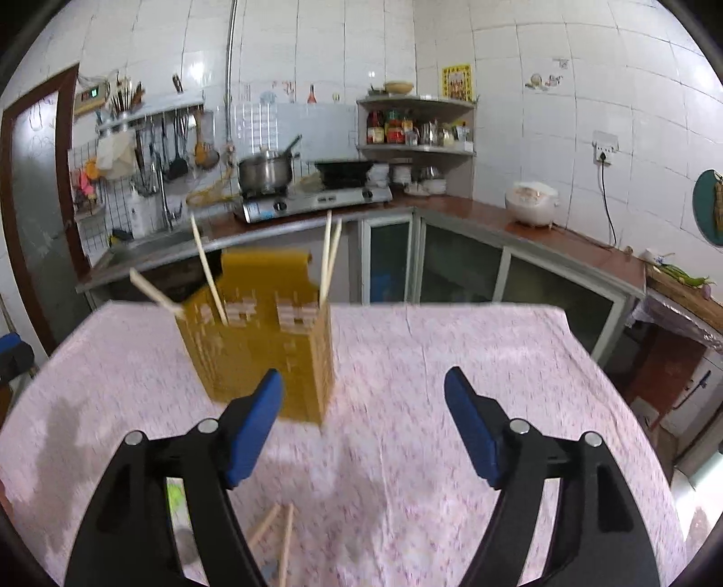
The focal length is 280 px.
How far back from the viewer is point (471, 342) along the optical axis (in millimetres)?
402

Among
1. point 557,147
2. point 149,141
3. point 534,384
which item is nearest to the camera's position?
point 534,384

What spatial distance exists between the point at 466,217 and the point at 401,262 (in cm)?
42.5

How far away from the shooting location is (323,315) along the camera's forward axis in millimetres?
266

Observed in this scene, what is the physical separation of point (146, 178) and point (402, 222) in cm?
133.8

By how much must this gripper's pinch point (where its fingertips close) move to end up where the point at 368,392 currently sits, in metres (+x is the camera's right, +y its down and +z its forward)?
(0.007, 0.081, 0.196)

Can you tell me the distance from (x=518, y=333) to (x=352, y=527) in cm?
38.6

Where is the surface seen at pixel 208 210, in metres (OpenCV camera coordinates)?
(-0.811, -0.454, 1.263)

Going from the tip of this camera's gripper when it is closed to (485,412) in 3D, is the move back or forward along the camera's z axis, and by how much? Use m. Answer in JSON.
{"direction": "back", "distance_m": 0.050}

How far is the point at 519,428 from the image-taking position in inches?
2.67

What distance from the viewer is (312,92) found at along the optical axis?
4.262ft

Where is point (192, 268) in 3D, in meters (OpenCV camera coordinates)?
(-0.656, -0.106, 0.927)

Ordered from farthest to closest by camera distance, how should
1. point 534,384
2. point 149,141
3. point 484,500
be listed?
point 149,141, point 534,384, point 484,500

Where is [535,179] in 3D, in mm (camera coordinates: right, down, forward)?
(955, -644, 1217)

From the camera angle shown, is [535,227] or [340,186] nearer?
[535,227]

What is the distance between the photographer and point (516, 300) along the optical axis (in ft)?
3.30

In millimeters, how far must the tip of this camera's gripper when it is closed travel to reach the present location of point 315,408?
166

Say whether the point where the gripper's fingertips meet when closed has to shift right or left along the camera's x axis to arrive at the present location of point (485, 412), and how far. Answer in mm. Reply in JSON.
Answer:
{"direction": "right", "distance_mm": 39}

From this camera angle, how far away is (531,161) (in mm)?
1197

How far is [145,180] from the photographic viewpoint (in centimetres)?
98.0

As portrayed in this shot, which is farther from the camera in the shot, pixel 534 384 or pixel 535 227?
pixel 535 227

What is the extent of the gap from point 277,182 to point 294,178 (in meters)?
0.45

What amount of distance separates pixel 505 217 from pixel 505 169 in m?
0.41

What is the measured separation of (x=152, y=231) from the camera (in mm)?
1110

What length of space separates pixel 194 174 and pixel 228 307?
122.7 centimetres

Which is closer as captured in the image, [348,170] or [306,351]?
[306,351]

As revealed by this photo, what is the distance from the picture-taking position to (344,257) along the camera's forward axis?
130.1 centimetres
